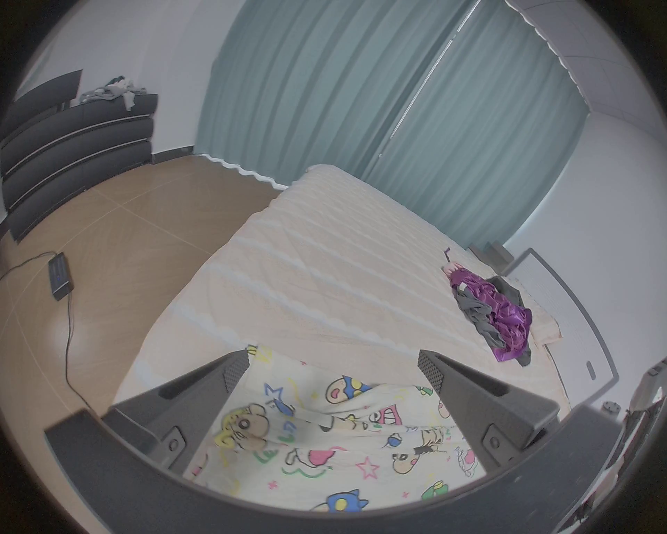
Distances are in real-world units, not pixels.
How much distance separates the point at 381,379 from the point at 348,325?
84mm

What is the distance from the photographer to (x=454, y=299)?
1.558 feet

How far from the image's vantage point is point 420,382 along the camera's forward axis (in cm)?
21.9

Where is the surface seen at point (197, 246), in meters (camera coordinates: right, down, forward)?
(-0.614, -0.093, 0.696)

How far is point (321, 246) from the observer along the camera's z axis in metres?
0.353

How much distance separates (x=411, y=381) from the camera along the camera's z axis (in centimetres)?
21.5

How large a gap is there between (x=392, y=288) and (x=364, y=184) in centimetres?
91.6

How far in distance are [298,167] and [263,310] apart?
4.980ft

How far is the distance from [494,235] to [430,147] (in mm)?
1228

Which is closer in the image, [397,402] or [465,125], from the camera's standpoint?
[397,402]

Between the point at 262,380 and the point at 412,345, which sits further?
the point at 412,345

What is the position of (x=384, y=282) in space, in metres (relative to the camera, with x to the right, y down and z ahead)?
(0.105, 0.031, 0.360)

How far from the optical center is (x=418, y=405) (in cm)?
18.2

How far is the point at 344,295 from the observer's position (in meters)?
0.284

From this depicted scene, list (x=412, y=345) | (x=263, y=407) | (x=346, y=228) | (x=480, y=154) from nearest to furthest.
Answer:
(x=263, y=407) → (x=412, y=345) → (x=346, y=228) → (x=480, y=154)

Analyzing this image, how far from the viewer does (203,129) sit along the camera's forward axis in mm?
1171

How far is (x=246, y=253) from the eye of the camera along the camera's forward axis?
25.6 centimetres

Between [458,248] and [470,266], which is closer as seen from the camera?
[470,266]

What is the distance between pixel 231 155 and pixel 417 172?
1.649m

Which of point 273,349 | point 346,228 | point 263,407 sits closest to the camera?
point 263,407

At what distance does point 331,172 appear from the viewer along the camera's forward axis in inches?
35.81

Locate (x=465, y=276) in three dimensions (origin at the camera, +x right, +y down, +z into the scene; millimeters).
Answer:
(442, 31, 520)

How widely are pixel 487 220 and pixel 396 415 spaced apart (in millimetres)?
2058
